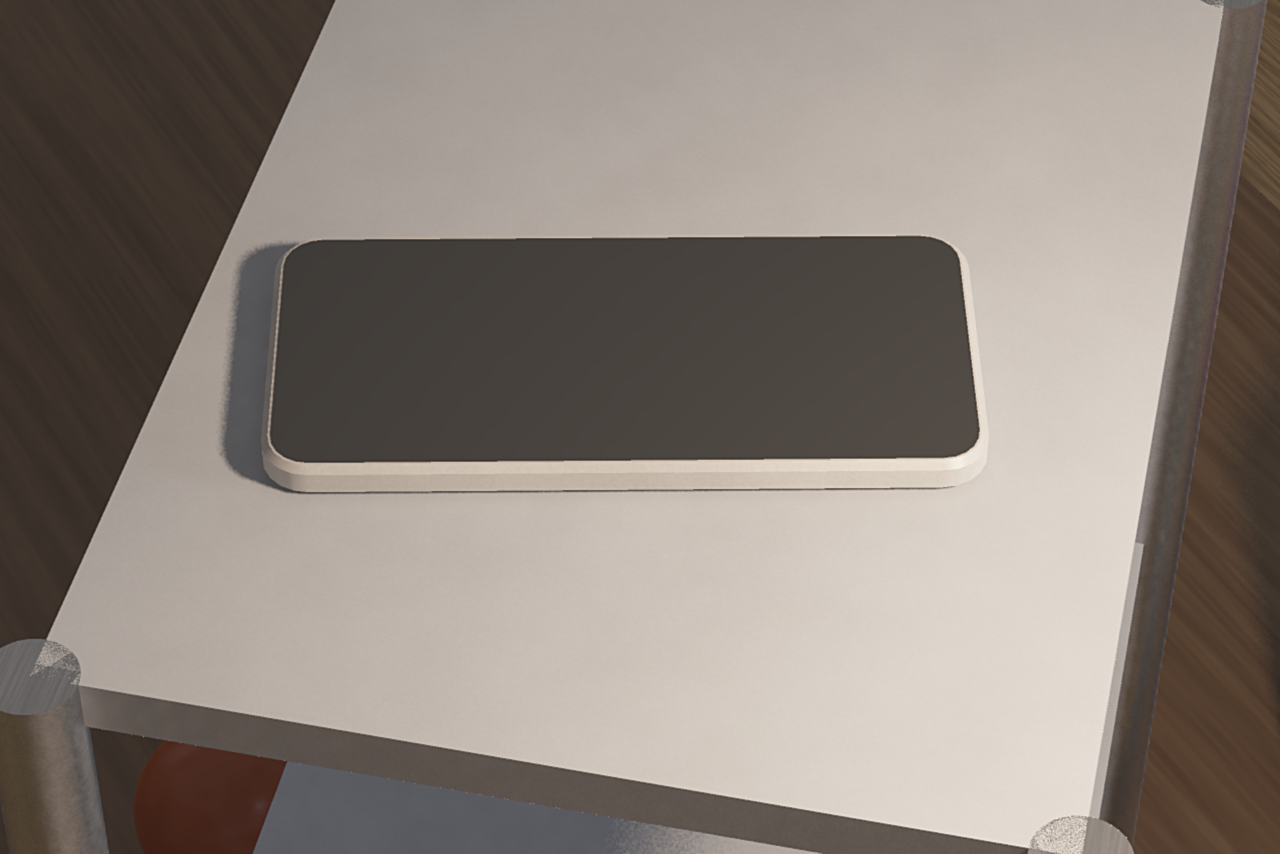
[request] Let me know the depth of the phone near (623, 364). A rough figure will do. Use a full sentence.
[reply] Looking through the camera, the phone near (623, 364) is about 77cm away.
[request] Let me know the depth of the ball near (203, 800). A rough figure will do. Use a full sentence.
[reply] Looking through the camera, the ball near (203, 800) is about 112cm away.
[request] Let me know the depth of the surface at (416, 65). A rough figure will do. Use a full sentence.
[reply] Looking through the camera, the surface at (416, 65) is about 85cm away.
[request] Let me know the depth of the surface at (254, 832). A rough figure will do. Use a full sentence.
[reply] Looking through the camera, the surface at (254, 832) is about 113cm away.
[request] Let me know the depth of the surface at (976, 830). A rough figure will do. Use a full sentence.
[reply] Looking through the camera, the surface at (976, 830) is about 69cm away.
[request] Let me know the depth of the surface at (461, 481). A rough figure will do. Use a full sentence.
[reply] Looking through the camera, the surface at (461, 481) is about 75cm away.
